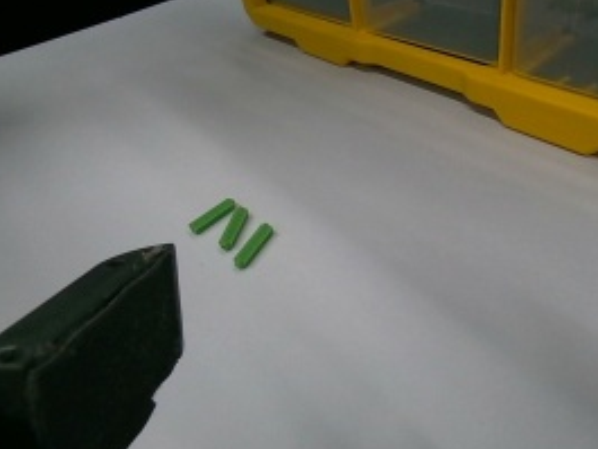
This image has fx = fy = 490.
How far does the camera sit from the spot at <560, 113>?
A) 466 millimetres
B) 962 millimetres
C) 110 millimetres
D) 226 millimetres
D)
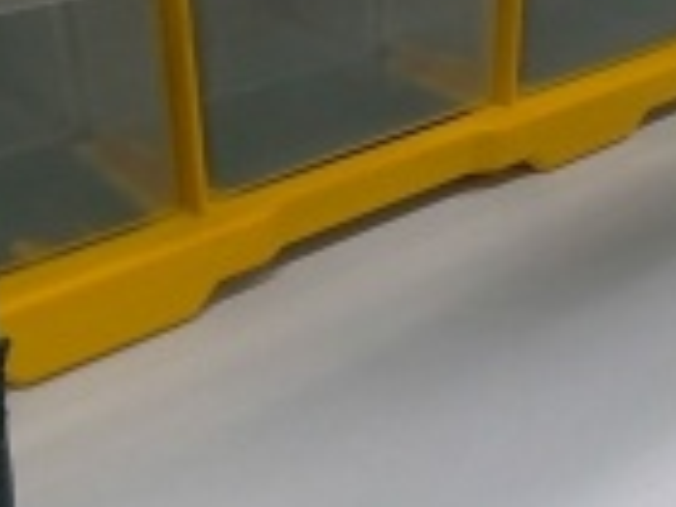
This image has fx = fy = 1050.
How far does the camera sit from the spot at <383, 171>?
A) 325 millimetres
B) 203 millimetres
A)
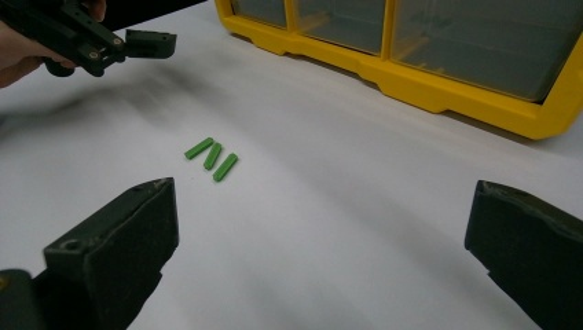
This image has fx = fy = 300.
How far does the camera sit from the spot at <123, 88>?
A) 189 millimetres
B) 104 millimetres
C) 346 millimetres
C)
